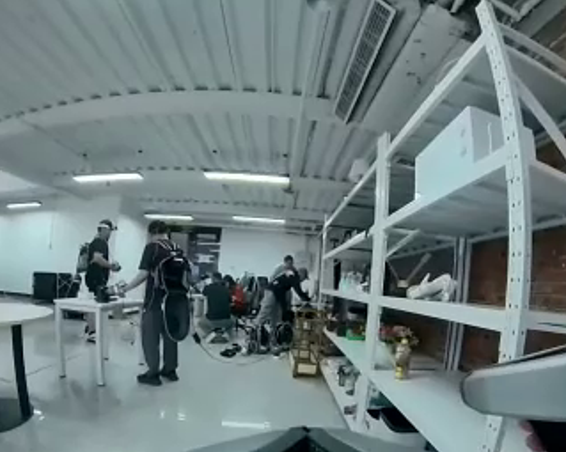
what's the real distance the point at (261, 80) to the point at (215, 123)
(Unit: cm) A rough figure will do.
99 centimetres.
From the camera's point of view, is the point at (474, 351) or the point at (336, 218) farther away?
The point at (336, 218).
Is it more than 110 centimetres from the camera to the point at (261, 80)? Return a boolean.
True
